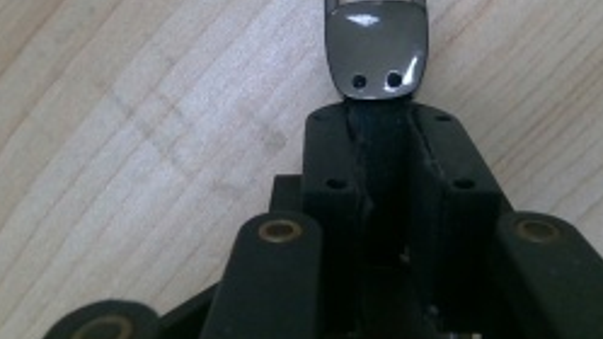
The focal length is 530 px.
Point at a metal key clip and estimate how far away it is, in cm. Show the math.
Pixel: (376, 27)
Endpoints: (324, 6), (426, 3)
Apparent size = sqrt((426 - 324)^2 + (6 - 3)^2) = 102 px
Actual size ≈ 1.9 cm
Depth = focal length * actual size / apparent size = 530 * 1.9 / 102 = 9.9 cm
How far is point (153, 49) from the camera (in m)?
0.125
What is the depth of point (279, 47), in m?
0.122
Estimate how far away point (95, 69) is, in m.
0.126
